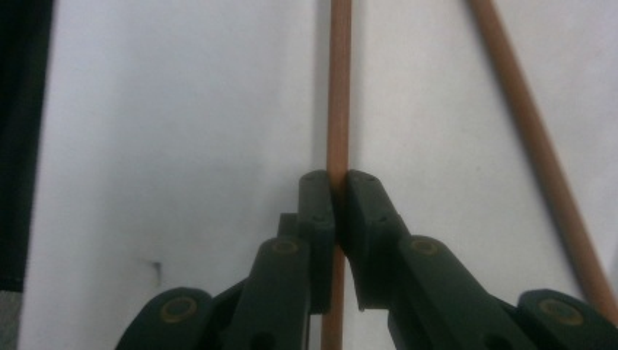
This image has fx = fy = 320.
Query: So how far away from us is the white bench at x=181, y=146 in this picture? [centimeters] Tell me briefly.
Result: In camera coordinates, the white bench at x=181, y=146 has a depth of 11.5 cm.
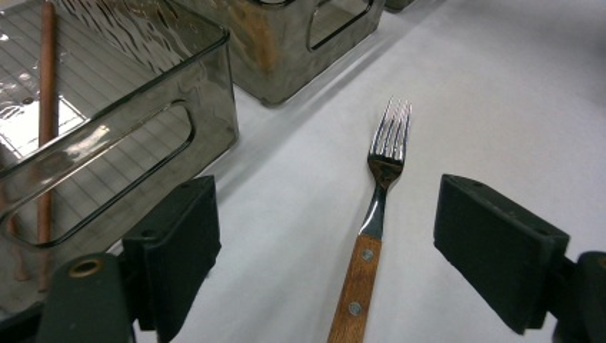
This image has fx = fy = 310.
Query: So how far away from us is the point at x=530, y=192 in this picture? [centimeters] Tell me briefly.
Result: In camera coordinates, the point at x=530, y=192 has a depth of 20.0 cm.
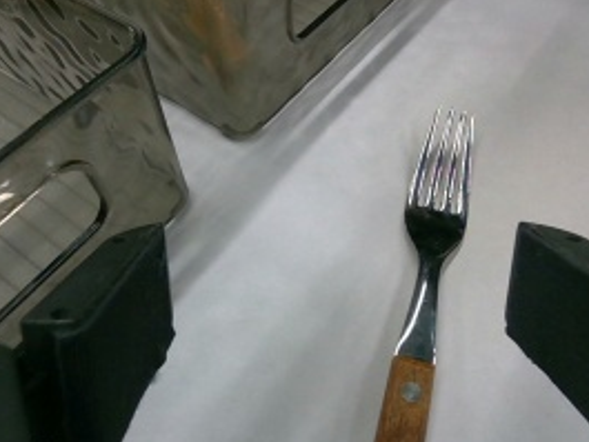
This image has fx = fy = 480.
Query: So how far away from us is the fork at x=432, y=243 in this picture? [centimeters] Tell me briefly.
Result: In camera coordinates, the fork at x=432, y=243 has a depth of 18.2 cm.
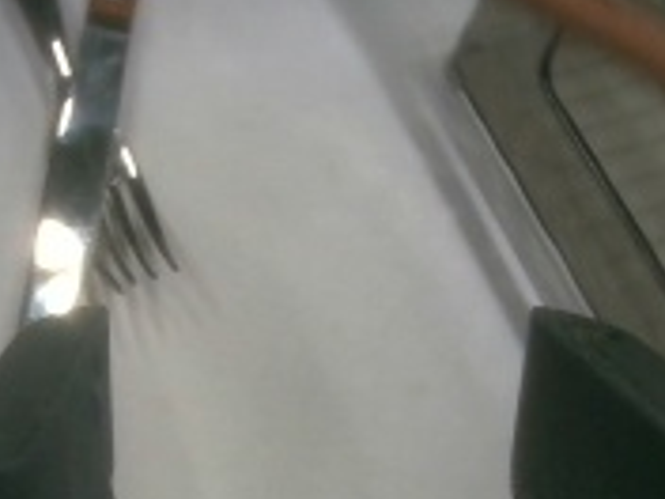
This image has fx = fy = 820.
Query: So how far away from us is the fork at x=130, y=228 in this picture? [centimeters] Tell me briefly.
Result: In camera coordinates, the fork at x=130, y=228 has a depth of 21.2 cm.
